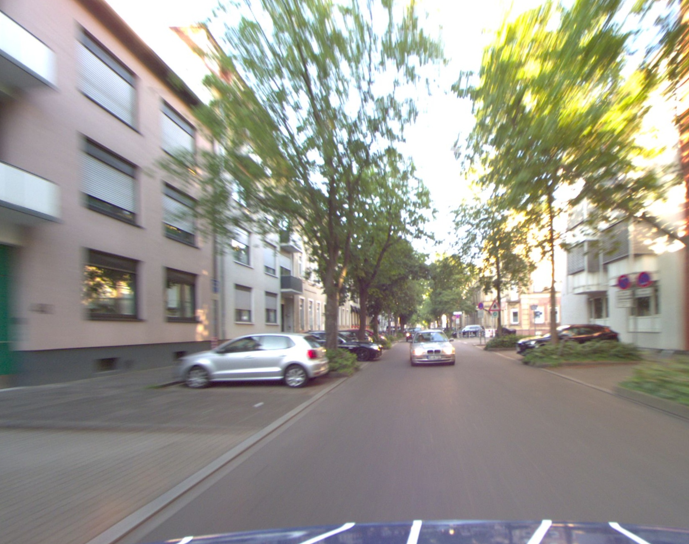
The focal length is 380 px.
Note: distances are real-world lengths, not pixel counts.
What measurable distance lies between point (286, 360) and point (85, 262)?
6.26m

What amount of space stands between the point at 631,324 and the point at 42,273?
22.7 m

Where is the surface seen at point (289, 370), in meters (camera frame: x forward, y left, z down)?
(10.18, 1.32, 2.59)

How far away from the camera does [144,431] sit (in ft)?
21.5

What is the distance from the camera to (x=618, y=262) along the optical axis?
16519mm

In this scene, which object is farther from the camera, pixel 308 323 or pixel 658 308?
pixel 308 323

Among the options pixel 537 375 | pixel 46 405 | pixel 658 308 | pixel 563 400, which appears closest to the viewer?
pixel 563 400

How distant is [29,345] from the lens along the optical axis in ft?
33.3

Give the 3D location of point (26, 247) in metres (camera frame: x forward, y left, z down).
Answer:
(10.46, 6.98, -0.41)

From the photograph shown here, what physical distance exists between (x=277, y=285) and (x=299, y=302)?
15.6ft

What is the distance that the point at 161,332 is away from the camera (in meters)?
14.5

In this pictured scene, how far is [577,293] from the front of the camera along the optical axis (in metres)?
21.0

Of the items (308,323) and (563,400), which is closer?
(563,400)

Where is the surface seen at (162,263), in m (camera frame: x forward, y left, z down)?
(14.97, 6.02, -0.15)

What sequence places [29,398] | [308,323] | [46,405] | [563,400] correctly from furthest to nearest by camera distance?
[308,323], [29,398], [46,405], [563,400]

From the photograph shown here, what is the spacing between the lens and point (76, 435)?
640cm

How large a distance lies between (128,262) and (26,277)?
3243mm

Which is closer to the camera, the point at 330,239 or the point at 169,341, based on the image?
the point at 330,239

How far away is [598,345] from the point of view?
12.6m

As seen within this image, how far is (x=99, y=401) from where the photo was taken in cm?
909

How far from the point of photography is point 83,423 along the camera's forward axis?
7140mm

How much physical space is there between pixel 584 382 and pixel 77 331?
13.7 m

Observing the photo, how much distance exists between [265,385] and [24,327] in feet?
17.5
